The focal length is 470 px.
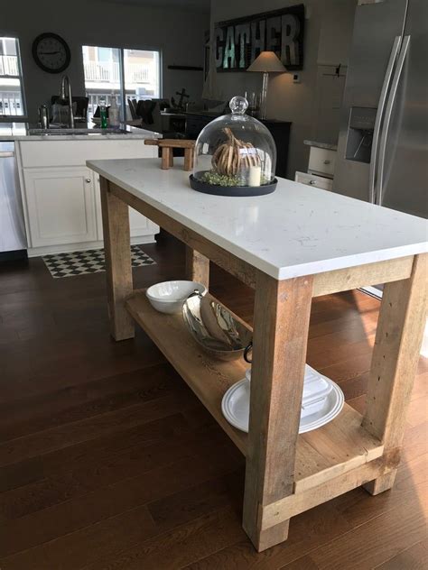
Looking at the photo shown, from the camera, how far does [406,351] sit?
1.38 metres

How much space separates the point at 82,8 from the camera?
887cm

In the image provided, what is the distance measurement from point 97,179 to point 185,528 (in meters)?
2.85

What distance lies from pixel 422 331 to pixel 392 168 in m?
1.73

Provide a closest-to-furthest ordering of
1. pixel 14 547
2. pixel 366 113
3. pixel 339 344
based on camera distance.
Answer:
1. pixel 14 547
2. pixel 339 344
3. pixel 366 113

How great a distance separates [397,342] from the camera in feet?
4.48

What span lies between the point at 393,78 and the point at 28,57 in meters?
8.15

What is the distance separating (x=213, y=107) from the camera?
701 cm

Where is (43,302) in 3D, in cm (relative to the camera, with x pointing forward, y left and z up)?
(291, 105, -11)

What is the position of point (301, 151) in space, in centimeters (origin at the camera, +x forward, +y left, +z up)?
(533, -99, 152)

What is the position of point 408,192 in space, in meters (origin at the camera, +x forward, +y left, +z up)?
(2.76, -1.14, 0.54)

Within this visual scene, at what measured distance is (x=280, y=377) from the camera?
1.15 metres

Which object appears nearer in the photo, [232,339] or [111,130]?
[232,339]

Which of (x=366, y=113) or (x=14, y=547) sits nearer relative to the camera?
(x=14, y=547)

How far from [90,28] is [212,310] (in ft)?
29.3

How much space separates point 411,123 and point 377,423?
6.17ft

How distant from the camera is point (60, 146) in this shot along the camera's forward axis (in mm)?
3467

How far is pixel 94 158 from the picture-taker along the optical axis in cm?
363

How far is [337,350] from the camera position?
2.42 meters

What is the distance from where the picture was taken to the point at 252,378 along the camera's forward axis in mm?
1244

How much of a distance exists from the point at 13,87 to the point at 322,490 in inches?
382

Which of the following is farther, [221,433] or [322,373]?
[322,373]

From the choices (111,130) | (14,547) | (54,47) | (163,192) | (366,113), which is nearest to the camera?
(14,547)
